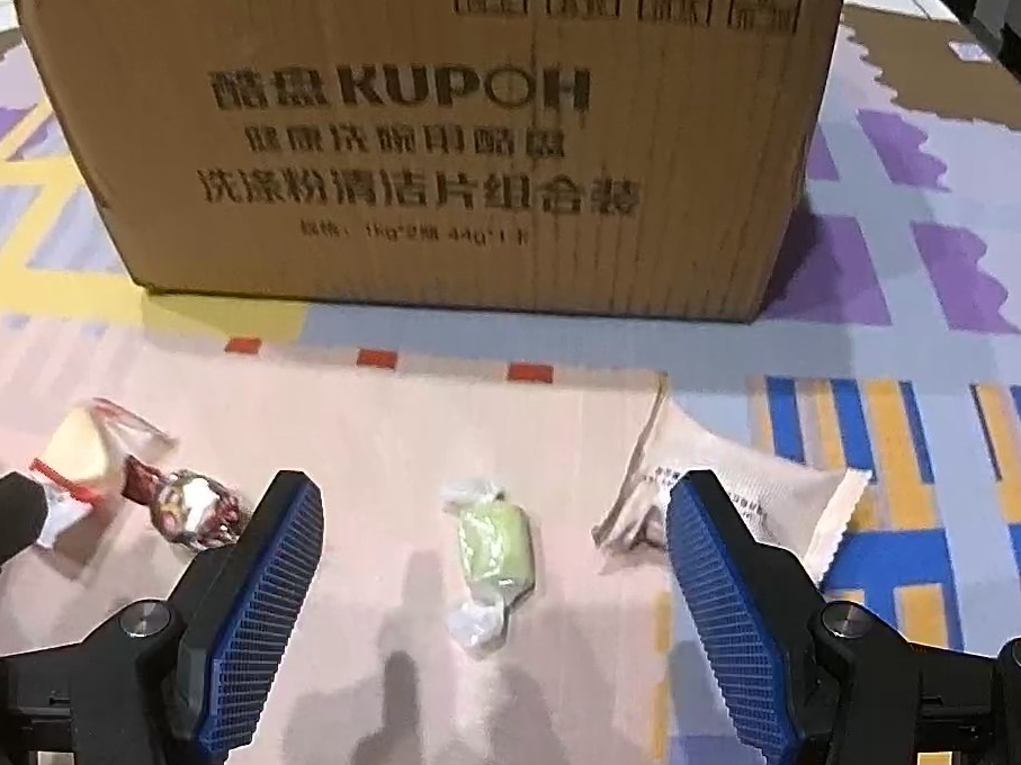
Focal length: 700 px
Quick one: is the pale green sweet seen at x=493, y=529 under 3 centimetres wide? Format: JSON Answer: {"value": true}
how far away is the cardboard box seen at x=474, y=51 from the camera in this shot
In cm, please. Format: JSON Answer: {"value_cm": 16.1}
